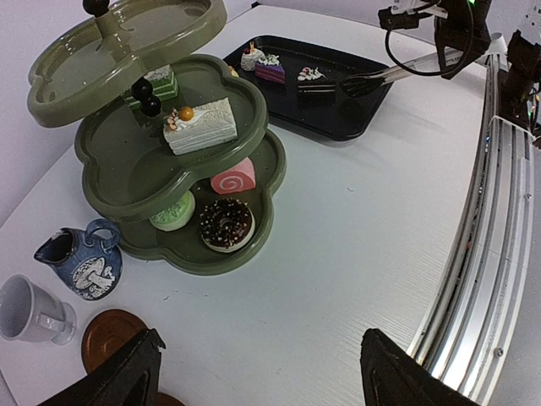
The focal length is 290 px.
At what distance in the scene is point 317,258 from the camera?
1.100ft

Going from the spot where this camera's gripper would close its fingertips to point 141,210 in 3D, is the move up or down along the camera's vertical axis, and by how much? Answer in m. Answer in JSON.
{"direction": "up", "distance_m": 0.042}

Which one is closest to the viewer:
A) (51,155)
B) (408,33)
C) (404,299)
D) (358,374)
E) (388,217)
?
(358,374)

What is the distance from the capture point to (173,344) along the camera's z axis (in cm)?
29.8

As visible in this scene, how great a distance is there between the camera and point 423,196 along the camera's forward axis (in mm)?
358

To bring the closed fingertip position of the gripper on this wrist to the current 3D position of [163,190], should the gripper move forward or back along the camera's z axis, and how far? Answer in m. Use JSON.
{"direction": "forward", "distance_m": 0.147}

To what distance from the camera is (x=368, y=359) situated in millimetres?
85

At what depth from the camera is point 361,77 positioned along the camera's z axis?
0.427 meters

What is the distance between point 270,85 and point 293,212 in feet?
0.930

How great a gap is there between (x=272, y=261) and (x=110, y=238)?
216mm

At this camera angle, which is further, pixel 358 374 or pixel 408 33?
pixel 408 33

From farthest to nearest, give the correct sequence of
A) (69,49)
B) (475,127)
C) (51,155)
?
1. (51,155)
2. (475,127)
3. (69,49)

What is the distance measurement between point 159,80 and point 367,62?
41.3cm

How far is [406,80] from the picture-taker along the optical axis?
1.627 feet

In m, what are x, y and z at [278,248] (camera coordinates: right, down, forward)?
(0.019, 0.062, 0.349)

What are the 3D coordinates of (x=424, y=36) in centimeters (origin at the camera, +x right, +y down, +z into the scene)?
(43.3, -43.0, 60.1)

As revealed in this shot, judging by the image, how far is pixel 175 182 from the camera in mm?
244

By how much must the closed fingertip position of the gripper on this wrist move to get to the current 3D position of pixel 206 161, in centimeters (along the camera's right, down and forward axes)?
(-5.0, -8.5, 15.9)

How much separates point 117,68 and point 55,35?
470mm

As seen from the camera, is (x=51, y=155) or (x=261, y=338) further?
(x=51, y=155)

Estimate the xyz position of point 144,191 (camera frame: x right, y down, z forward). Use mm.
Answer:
(-112, -6, 256)

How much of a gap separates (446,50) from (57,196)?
2.248ft

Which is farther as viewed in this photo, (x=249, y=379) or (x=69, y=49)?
(x=249, y=379)

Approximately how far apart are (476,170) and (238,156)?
0.375 metres

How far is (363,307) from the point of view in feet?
0.967

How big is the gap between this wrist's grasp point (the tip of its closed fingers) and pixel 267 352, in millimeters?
222

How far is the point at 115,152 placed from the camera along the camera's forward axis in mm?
294
